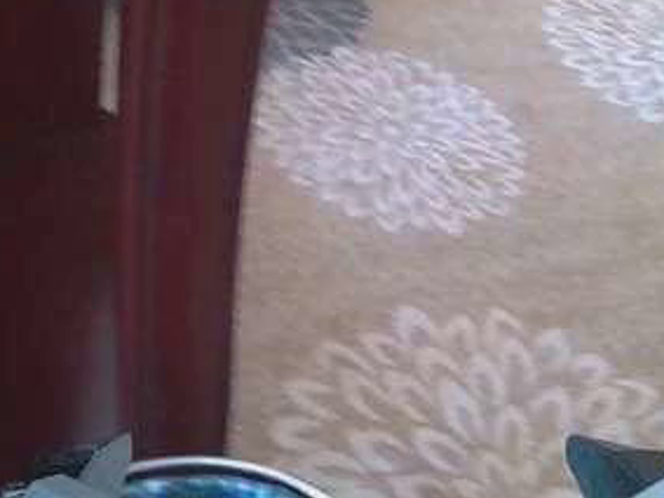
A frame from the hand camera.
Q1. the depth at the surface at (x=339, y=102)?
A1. 111.0 cm.

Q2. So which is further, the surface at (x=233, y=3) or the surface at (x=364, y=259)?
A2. The surface at (x=364, y=259).

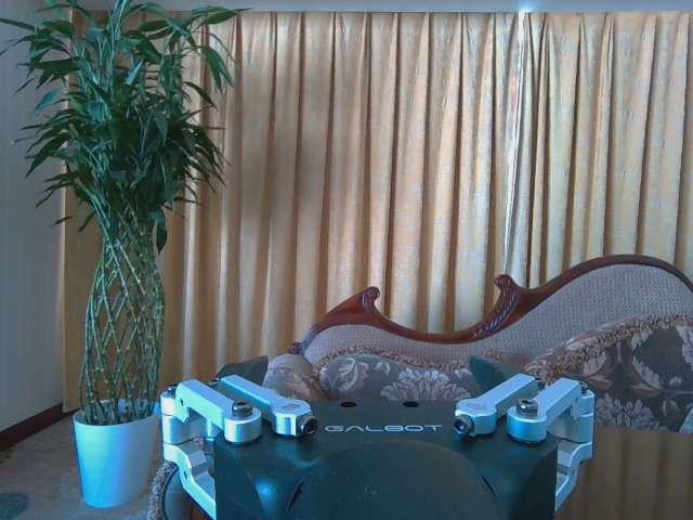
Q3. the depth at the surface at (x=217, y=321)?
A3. 243.3 cm.

